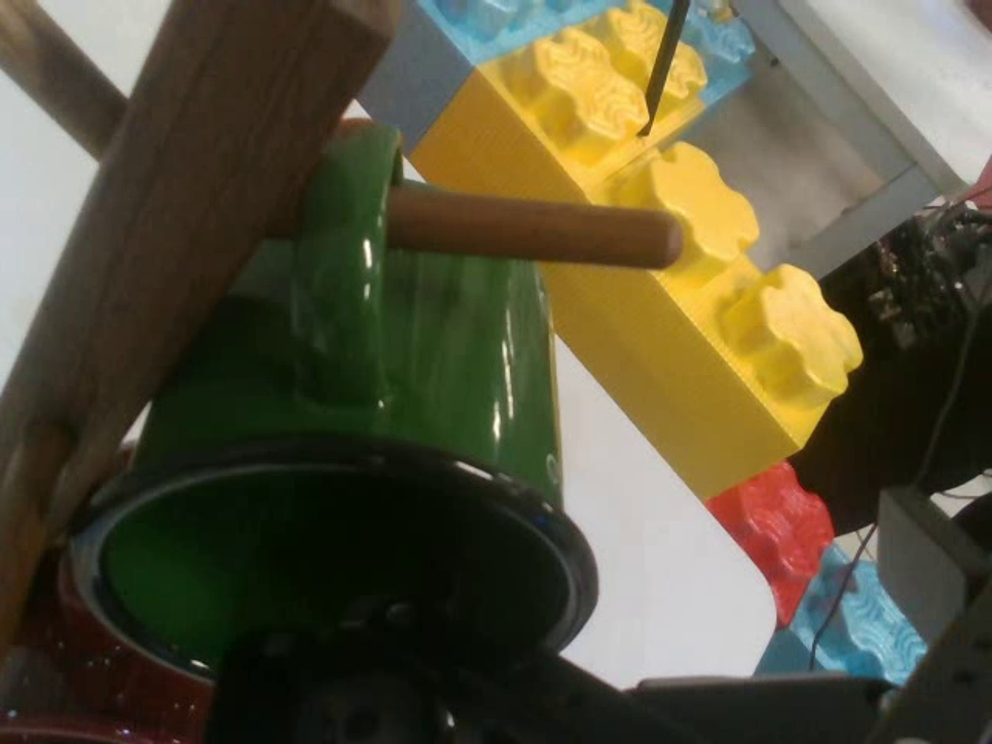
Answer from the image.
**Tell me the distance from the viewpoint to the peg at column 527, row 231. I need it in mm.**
136 mm

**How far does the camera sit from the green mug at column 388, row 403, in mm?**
140 mm

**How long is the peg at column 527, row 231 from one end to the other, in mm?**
43 mm

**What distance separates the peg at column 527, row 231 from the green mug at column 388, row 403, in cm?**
3.3 cm

